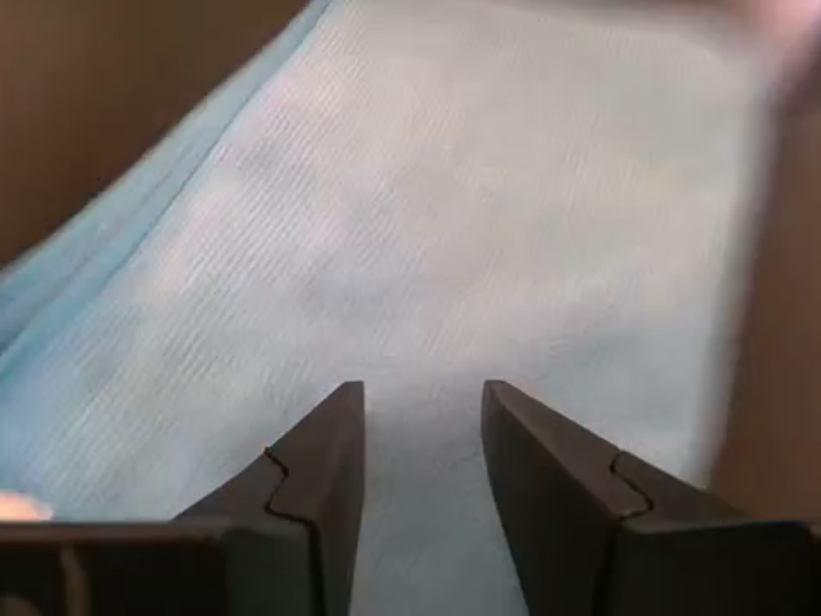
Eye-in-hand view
The distance from the fingertips to the cloth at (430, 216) is 6 cm.
